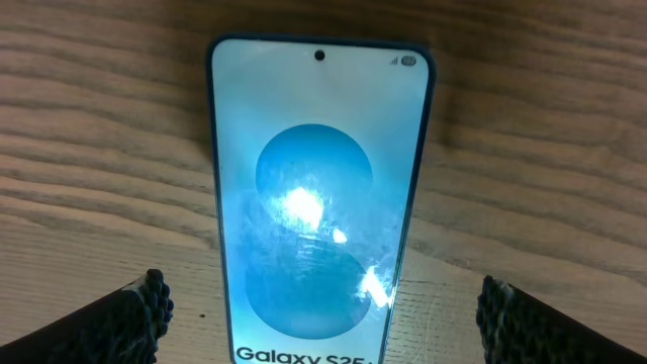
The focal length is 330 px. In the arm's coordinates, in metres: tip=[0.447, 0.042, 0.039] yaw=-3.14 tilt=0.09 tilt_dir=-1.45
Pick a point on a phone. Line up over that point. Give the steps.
Phone: pixel (319, 101)
Where the gripper would land: (325, 233)
Offset right in the picture ≈ -0.002 m
Offset up in the picture ≈ 0.051 m
Picture right, in the arm's axes = (cos(yaw), sin(yaw)) = (cos(-3.14), sin(-3.14)) = (-1.000, -0.002)
Picture up, in the arm's axes = (-sin(yaw), cos(yaw)) = (0.002, -1.000)
Move = offset right × picture right + offset up × picture up = -0.002 × (-1.000, -0.002) + 0.051 × (0.002, -1.000) = (0.002, -0.051) m
New position = tip + move = (0.447, 0.042) + (0.002, -0.051) = (0.449, -0.009) m
Length of the move = √(0.002² + (-0.051)²) = 0.051 m
Lined up before moving (within 0.02 m)? 0.051 ≥ 0.02, so no
